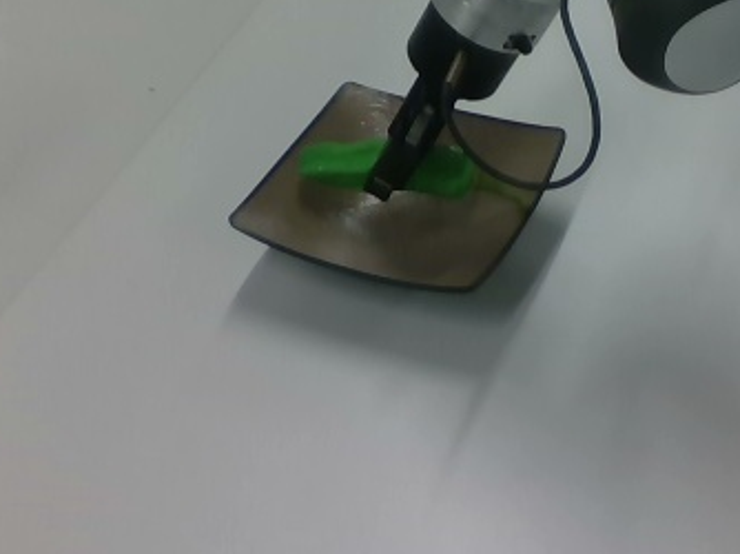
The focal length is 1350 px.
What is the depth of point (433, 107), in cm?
96.3
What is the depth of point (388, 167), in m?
0.993
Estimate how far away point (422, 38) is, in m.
0.951
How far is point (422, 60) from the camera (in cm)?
95.2
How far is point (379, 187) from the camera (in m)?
1.026
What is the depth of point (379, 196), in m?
1.031
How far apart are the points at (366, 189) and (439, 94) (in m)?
0.124
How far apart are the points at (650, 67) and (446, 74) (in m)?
0.158
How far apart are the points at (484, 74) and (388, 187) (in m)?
0.134
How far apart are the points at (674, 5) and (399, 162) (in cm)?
24.9
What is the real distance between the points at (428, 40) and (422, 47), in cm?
0.8
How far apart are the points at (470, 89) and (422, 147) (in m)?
0.053
